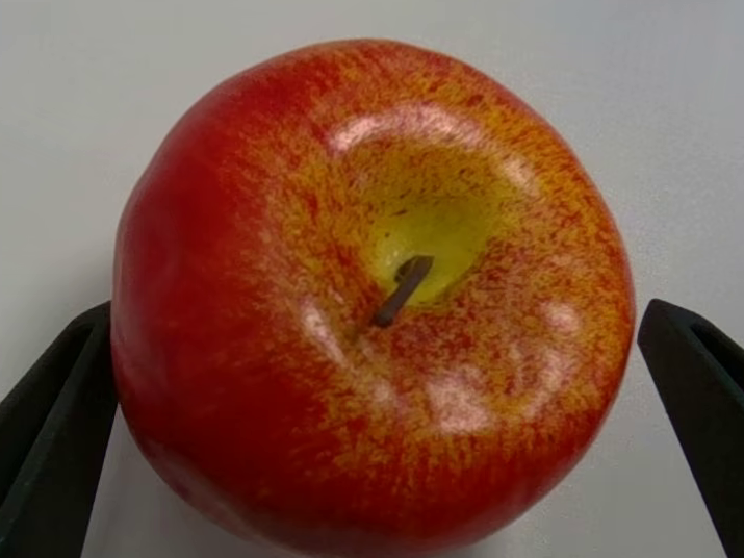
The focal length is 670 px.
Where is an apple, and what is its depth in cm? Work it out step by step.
Position in the image: (374, 305)
Endpoints: (118, 230), (621, 376)
Apparent span = sqrt((621 - 118)^2 + (376 - 230)^2) = 524 px
Real span: about 6.7 cm
Distance from the camera = focal length * real span / apparent span = 670 * 6.7 / 524 = 8.6 cm
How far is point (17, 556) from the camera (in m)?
0.074
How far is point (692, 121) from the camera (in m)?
0.186
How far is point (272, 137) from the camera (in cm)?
8.0
